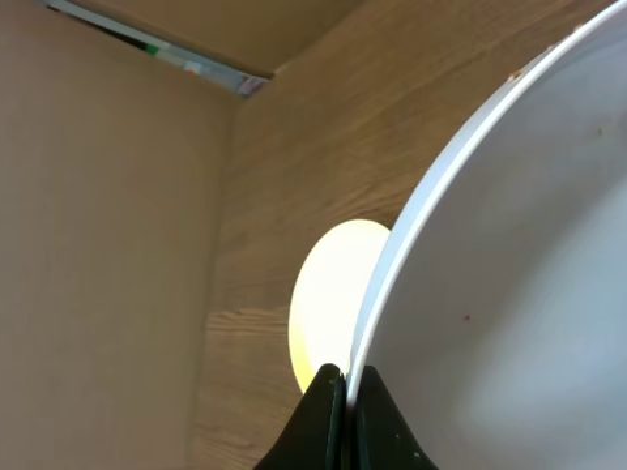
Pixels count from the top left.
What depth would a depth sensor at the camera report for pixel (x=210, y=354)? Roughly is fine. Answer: 27in
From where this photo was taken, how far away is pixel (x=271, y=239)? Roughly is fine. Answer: 23in
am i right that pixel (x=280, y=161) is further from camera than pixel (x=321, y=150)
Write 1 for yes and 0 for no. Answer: 1
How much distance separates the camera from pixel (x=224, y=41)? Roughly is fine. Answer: 27in
